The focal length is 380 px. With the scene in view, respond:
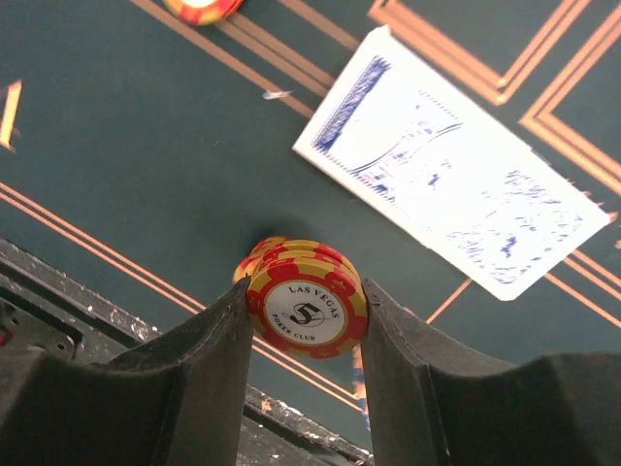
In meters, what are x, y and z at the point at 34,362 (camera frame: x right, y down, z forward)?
(-0.026, 0.012, 0.035)

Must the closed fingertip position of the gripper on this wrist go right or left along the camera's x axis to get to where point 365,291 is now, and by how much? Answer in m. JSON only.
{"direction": "right", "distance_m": 0.020}

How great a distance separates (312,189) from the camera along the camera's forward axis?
0.220m

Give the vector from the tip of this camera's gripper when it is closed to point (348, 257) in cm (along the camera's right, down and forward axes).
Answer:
(2.5, -0.7, 8.5)

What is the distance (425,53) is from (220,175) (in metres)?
0.128

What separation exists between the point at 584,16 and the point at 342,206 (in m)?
0.142

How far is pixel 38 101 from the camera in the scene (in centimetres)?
22.3

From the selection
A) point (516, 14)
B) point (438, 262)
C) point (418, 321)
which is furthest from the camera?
point (438, 262)

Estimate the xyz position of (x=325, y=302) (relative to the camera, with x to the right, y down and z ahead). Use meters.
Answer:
(0.004, 0.020, 0.117)

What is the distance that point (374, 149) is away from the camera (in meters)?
0.186

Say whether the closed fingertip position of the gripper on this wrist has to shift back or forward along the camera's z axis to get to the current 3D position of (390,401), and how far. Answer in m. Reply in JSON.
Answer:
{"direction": "back", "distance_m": 0.058}

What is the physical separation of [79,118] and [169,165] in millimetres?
60

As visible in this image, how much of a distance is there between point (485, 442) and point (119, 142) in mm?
239

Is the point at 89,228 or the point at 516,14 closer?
the point at 516,14

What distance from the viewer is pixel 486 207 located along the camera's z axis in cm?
19.0

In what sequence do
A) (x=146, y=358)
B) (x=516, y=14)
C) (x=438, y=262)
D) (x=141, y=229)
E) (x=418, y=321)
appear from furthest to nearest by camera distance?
(x=141, y=229), (x=438, y=262), (x=516, y=14), (x=418, y=321), (x=146, y=358)

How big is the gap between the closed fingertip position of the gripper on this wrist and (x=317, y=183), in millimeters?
85

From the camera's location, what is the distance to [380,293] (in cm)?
12.5

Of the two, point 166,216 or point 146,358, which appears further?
point 166,216

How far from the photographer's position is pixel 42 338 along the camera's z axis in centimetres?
30.0

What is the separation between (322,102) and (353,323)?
0.369 ft

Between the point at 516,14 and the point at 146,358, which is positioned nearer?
the point at 146,358

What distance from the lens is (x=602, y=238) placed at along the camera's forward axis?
0.205 m

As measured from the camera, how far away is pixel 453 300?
0.234 m

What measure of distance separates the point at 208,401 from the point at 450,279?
18.3 cm

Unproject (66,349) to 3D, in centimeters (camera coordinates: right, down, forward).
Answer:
(-19.6, 9.1, 30.2)

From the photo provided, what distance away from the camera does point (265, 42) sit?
192 millimetres
